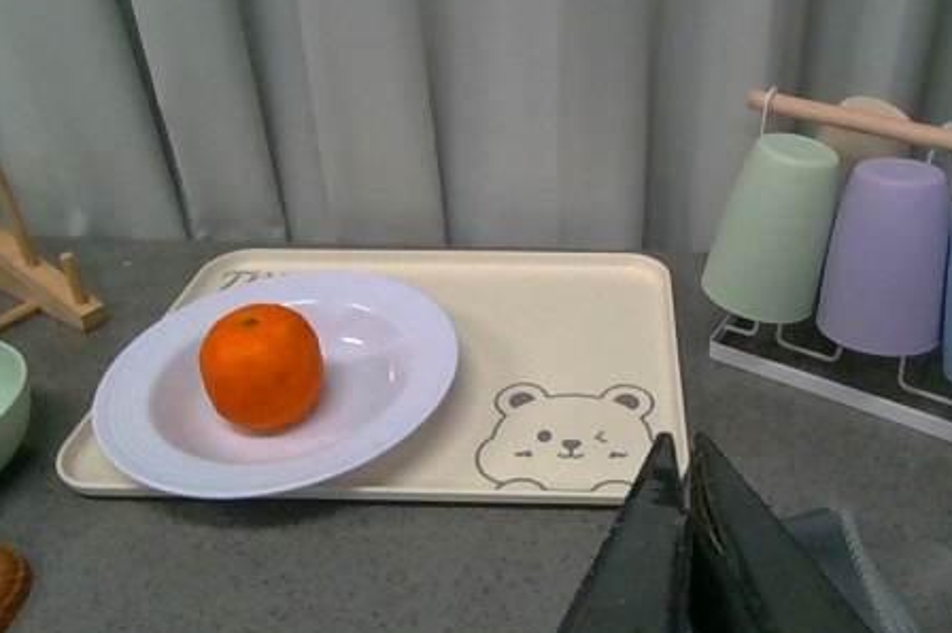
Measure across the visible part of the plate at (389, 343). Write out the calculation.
Real size ≈ 21.7 cm
Edge pixels: (96, 429), (455, 340)
Apparent size = √((455 − 96)² + (429 − 340)²) = 370 px
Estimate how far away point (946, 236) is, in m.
0.495
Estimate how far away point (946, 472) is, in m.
0.511
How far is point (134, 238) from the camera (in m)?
0.764
